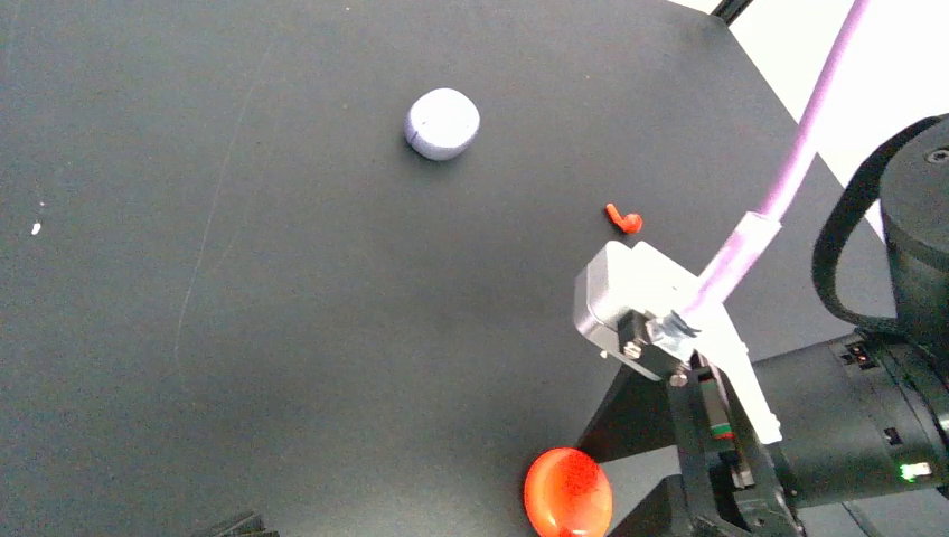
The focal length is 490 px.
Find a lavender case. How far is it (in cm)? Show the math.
Position in the image: (442, 123)
Opposite edges: (413, 105), (470, 143)
Size in pixels = sqrt((470 - 413)^2 + (143 - 105)^2) = 69 px
True size ≈ 4.7 cm
Depth = focal length * true size / size in pixels = 490 * 4.7 / 69 = 33.4 cm
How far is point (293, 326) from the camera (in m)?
0.25
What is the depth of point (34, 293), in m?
0.21
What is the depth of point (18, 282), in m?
0.21
